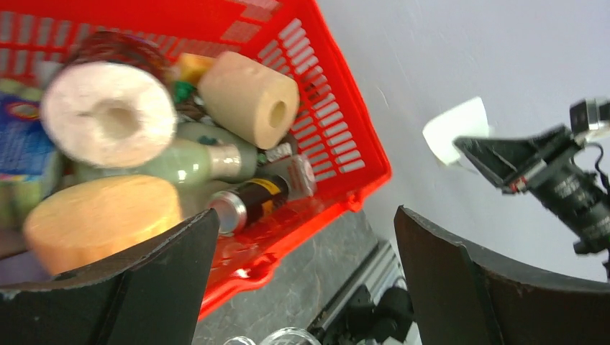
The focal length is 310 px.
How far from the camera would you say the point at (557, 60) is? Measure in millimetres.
593 mm.

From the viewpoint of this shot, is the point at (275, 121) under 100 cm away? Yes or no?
Yes.

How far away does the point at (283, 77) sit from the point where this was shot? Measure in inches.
17.2 in.

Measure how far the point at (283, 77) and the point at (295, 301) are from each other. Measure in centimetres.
38.2 cm.

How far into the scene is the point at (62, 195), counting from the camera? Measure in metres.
0.263 m.

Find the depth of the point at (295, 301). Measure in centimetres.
55.2 cm.

